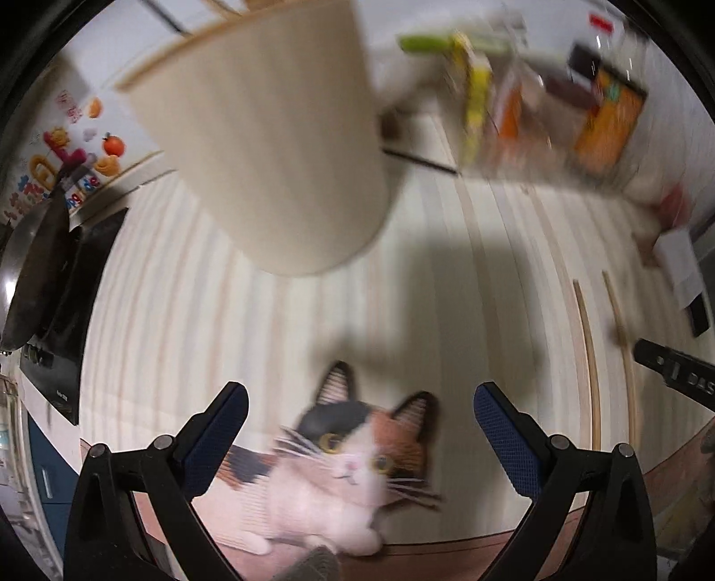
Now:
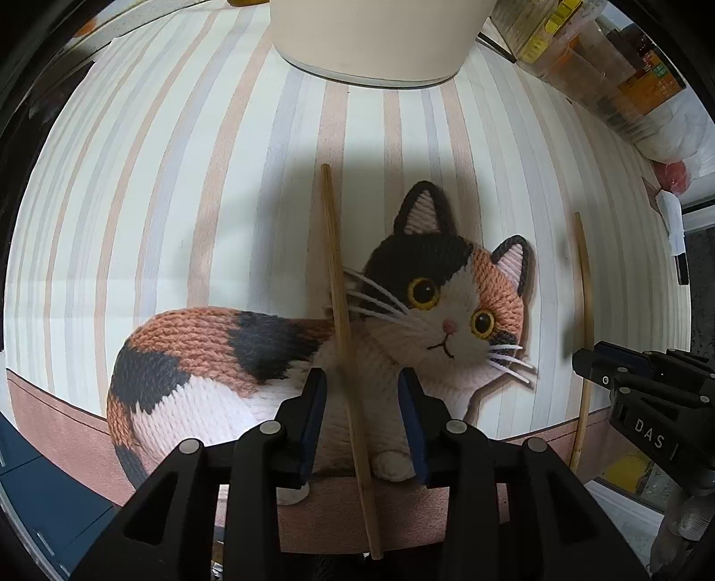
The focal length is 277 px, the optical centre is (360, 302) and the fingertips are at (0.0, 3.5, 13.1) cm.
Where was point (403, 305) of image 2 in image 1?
[319, 450]
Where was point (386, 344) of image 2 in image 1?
[309, 473]
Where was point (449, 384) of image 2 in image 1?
[355, 502]
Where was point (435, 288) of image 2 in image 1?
[340, 440]
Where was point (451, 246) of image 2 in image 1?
[353, 410]
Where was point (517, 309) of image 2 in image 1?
[415, 452]
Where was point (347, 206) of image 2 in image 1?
[284, 385]
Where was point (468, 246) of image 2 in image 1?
[367, 408]
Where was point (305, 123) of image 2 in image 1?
[261, 321]
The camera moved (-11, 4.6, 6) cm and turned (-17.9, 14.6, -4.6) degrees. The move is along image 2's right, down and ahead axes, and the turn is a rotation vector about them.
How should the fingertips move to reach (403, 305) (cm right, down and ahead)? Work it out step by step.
In image 1: (319, 450)
Lens distortion: large, but it mostly cancels out here
With the camera's turn undone = (319, 450) rotated by (17.9, -14.6, 4.6) degrees = (242, 352)
Shift in x = 242 − 403 = -161 px
Pixels from centre = 242 − 360 = -118 px
Depth = (focal length × move right − pixels from centre × move ahead) ÷ shift = (277 × (-11) − (-118) × 6) ÷ (-161) = (-3047 − (-708)) ÷ (-161) = -2339 ÷ (-161) = 14.5 cm
Right of the camera = (x − centre x) × depth ÷ focal length = (403 − 360) × 14.5 ÷ 277 = 2.3 cm
Down from the camera = (y − centre y) × depth ÷ focal length = (305 − 302) × 14.5 ÷ 277 = 0.2 cm
Offset = (right, down, depth) − fingertips = (2.3, 0.2, 14.5) − (0.0, 3.5, 13.1) = (2.3, -3.3, 1.4) cm
Would closing now pinch that exact spot? no
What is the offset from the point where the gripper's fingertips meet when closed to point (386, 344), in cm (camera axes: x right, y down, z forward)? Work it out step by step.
In image 1: (309, 473)
Lens distortion: too large to triangulate
Depth by eye ≈ 13.7 cm
Right of the camera = (x − centre x) × depth ÷ focal length = (386 − 360) × 13.7 ÷ 277 = 1.3 cm
Down from the camera = (y − centre y) × depth ÷ focal length = (344 − 302) × 13.7 ÷ 277 = 2.1 cm
Offset = (right, down, depth) − fingertips = (1.3, 2.1, 13.7) − (0.0, 3.5, 13.1) = (1.3, -1.4, 0.6) cm
Would closing now pinch that exact spot? maybe
